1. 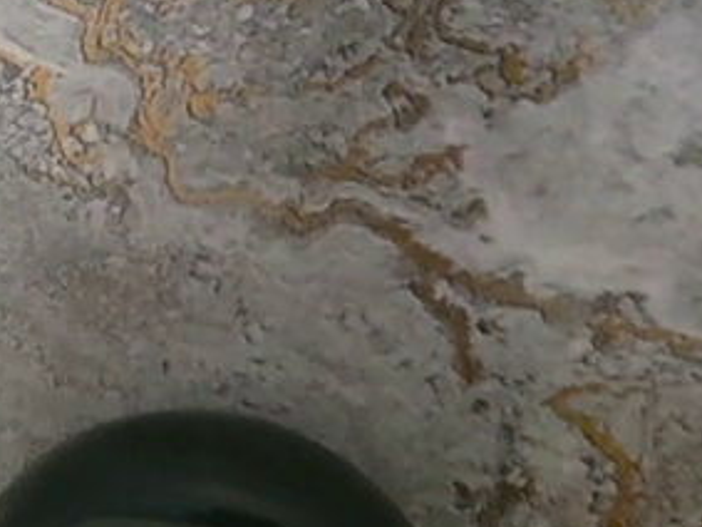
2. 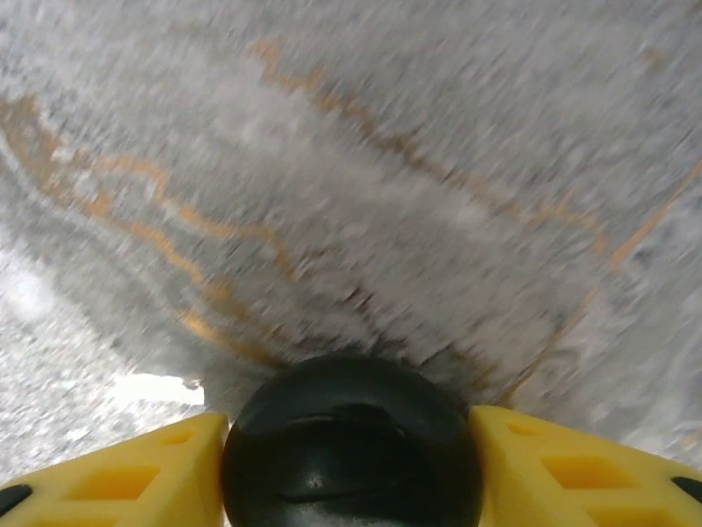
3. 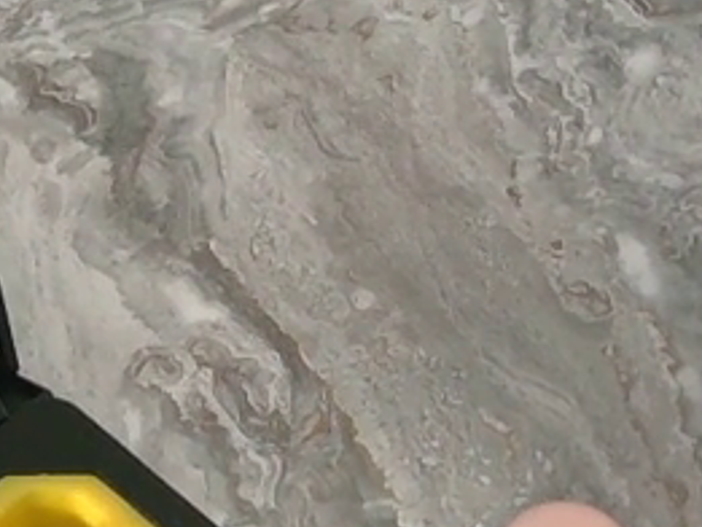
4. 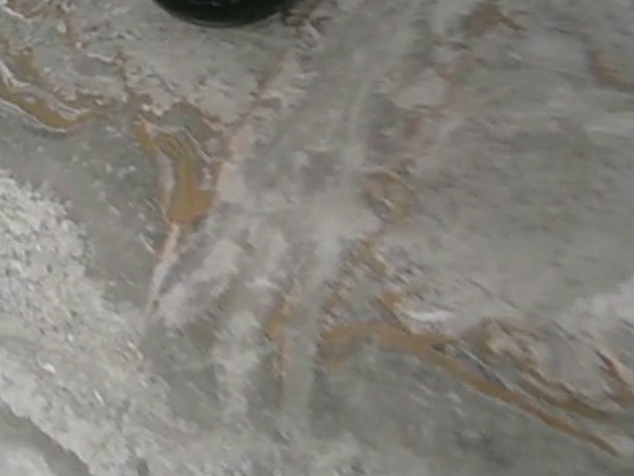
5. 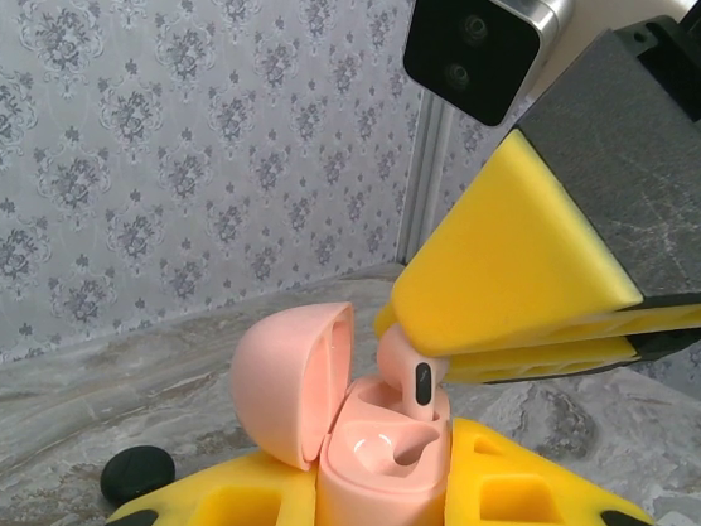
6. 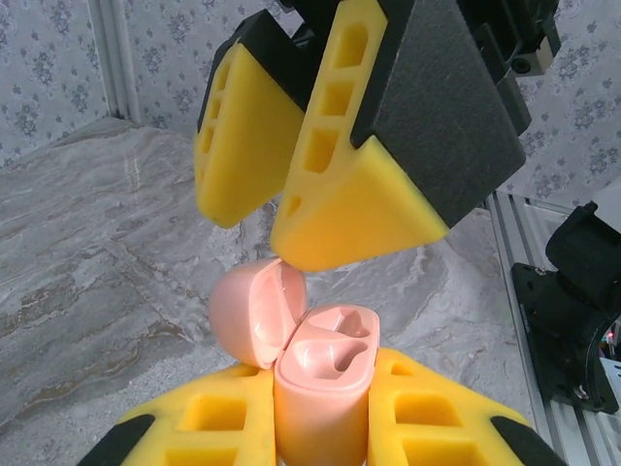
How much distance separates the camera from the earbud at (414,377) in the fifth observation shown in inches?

about 3.5 inches

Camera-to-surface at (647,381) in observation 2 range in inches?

about 3.5 inches

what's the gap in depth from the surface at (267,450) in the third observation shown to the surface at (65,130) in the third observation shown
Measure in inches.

about 5.4 inches

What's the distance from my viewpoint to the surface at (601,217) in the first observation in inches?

about 3.7 inches

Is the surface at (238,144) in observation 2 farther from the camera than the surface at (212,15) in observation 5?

nope

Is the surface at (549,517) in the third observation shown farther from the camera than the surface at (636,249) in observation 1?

yep

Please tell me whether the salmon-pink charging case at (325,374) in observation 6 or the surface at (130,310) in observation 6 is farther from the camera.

the surface at (130,310) in observation 6

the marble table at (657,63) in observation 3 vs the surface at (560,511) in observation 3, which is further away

the marble table at (657,63) in observation 3

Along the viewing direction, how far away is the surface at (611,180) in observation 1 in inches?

about 3.7 inches

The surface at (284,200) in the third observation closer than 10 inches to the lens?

nope

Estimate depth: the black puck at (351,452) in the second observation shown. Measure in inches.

about 3.2 inches

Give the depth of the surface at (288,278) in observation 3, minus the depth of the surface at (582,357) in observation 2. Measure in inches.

15.5 inches

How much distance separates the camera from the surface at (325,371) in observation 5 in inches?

about 3.1 inches

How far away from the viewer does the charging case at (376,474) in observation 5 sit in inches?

about 2.8 inches

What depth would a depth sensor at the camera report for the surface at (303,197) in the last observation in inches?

about 3.1 inches

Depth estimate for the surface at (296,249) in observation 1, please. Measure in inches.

about 3.7 inches

